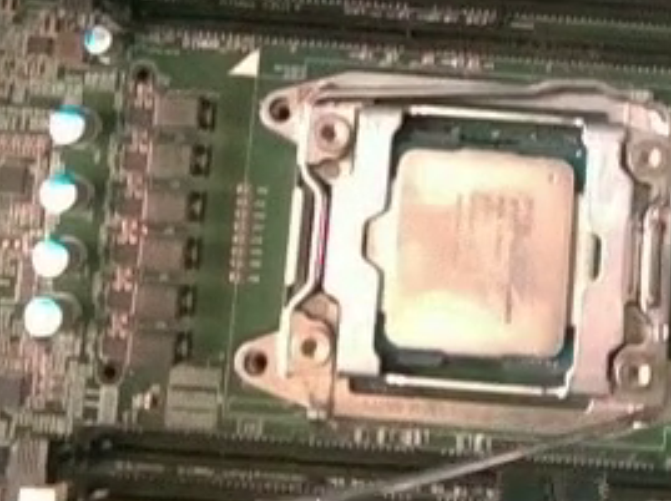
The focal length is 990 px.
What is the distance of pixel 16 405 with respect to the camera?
23.1cm

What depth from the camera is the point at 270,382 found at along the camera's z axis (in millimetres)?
223

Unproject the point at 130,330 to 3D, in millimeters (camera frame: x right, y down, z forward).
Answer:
(-43, 17, 227)

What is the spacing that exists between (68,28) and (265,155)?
5.4cm

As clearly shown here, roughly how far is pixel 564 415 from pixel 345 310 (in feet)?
0.173

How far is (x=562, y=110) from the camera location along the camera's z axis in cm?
21.3

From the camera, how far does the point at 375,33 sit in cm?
21.9

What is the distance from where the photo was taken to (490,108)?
0.215 m

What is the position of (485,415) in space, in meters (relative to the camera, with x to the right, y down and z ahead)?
(0.033, 0.035, 0.217)

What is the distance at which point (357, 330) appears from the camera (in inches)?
8.47

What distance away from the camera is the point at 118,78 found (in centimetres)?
22.9

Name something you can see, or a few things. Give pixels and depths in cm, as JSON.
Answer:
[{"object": "thin metal lever", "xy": [442, 477], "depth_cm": 21.8}, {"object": "cpu cover", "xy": [629, 238], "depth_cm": 20.8}]

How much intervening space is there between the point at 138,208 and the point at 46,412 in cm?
4.8

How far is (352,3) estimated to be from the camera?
222mm

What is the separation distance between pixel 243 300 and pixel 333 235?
0.025 meters
